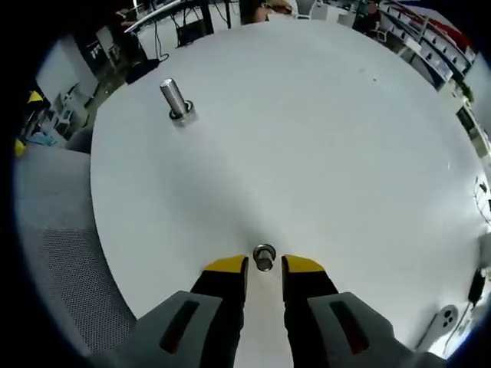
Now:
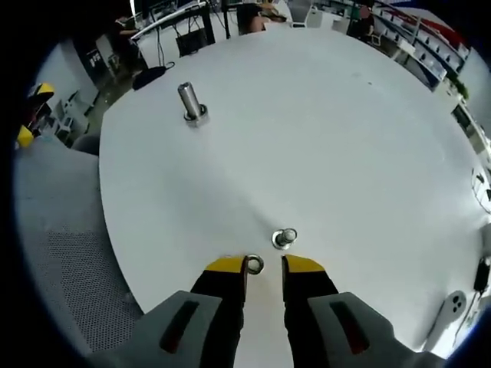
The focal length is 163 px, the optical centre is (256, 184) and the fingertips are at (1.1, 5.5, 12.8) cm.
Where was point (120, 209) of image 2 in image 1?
[109, 211]
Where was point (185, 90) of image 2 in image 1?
[168, 88]
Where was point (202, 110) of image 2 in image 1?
[188, 108]
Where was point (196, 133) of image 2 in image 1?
[183, 133]
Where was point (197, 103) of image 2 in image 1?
[182, 100]
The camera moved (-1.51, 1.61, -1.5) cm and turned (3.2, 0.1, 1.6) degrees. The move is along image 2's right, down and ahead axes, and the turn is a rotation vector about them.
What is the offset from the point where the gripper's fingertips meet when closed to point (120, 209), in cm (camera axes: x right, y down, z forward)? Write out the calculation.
In image 1: (109, 211)
Lens distortion: too large to triangulate
Estimated depth ≈ 16.6 cm
Right of the camera ≈ -19.2 cm
Down from the camera ≈ 3.5 cm
From the fingertips = (right, down, depth) − fingertips = (-19.2, 3.5, 16.6) − (1.1, 5.5, 12.8) = (-20.3, -2.0, 3.8) cm
Would the fingertips close on that exact spot? no
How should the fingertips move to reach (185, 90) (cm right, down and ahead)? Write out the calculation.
In image 1: (168, 88)
Lens distortion: too large to triangulate
Estimated depth ≈ 15.6 cm
Right of the camera ≈ -8.5 cm
Down from the camera ≈ -11.2 cm
From the fingertips = (right, down, depth) − fingertips = (-8.5, -11.2, 15.6) − (1.1, 5.5, 12.8) = (-9.6, -16.7, 2.8) cm
Would the fingertips close on that exact spot? no
